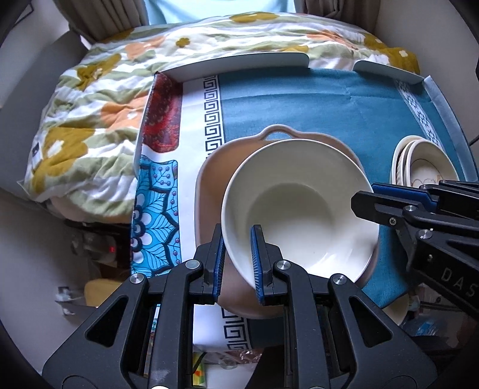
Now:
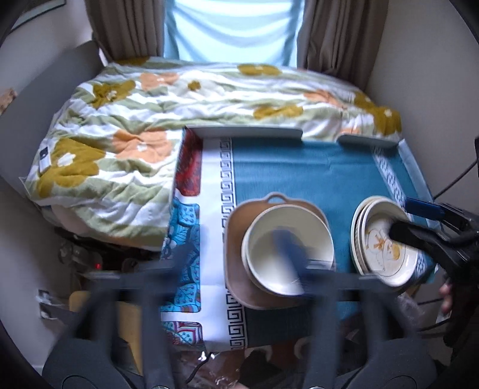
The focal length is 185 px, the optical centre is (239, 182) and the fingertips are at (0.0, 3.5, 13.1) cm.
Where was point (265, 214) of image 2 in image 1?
[258, 154]
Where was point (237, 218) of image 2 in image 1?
[216, 167]
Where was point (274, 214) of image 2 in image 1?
[274, 156]
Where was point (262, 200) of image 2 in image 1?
[255, 138]
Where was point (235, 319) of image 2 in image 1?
[232, 318]
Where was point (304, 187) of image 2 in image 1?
[320, 122]
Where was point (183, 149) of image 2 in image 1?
[153, 95]
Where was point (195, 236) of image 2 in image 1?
[172, 204]
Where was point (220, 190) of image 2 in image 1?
[204, 137]
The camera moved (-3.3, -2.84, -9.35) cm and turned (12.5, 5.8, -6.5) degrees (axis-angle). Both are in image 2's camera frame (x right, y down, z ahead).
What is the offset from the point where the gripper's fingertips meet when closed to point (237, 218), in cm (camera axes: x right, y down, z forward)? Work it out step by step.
In image 1: (216, 167)
Lens distortion: small
With the camera's turn undone = (216, 167) rotated by (-12.5, -5.8, 6.5) degrees = (196, 204)
Shift in x = 196 - 237 = -41 px
Pixels from centre = 196 - 239 = -43 px
Depth = (focal length * move right - pixels from centre * move ahead) / shift = (185 * (-3.3) - (-43) * (-9.35)) / (-41) = (-610.5 - 402.05) / (-41) = -1012.55 / (-41) = 24.7 cm
Right of the camera = (x - centre x) * depth / focal length = (237 - 239) * 24.7 / 185 = -0.3 cm
Down from the camera = (y - centre y) * depth / focal length = (218 - 182) * 24.7 / 185 = 4.8 cm
Offset = (right, down, depth) - fingertips = (-0.3, 4.8, 24.7) - (0.0, 3.5, 13.1) = (-0.3, 1.3, 11.6) cm
Between the fingers? no
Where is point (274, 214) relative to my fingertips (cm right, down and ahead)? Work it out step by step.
In image 1: (274, 156)
Lens distortion: small
With the camera's turn undone = (274, 156) rotated by (-12.5, -5.8, 6.5) degrees = (255, 200)
Shift in x = 255 - 274 = -19 px
Pixels from centre = 255 - 239 = 16 px
Depth = (focal length * move right - pixels from centre * move ahead) / shift = (185 * (-3.3) - 16 * (-9.35)) / (-19) = (-610.5 - (-149.6)) / (-19) = -460.9 / (-19) = 24.3 cm
Right of the camera ≈ 4.8 cm
Down from the camera ≈ 4.3 cm
Offset = (right, down, depth) - fingertips = (4.8, 4.3, 24.3) - (0.0, 3.5, 13.1) = (4.8, 0.8, 11.2) cm
Between the fingers? no
